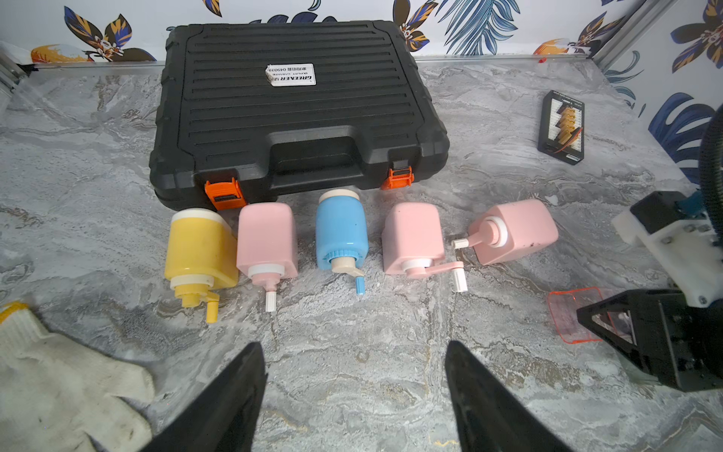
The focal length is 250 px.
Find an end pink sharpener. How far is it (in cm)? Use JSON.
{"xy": [267, 258], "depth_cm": 24.2}
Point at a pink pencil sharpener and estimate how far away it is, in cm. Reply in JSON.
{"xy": [516, 228], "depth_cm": 28.5}
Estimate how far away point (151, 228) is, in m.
0.321
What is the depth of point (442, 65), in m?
0.521
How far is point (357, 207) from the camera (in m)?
0.274
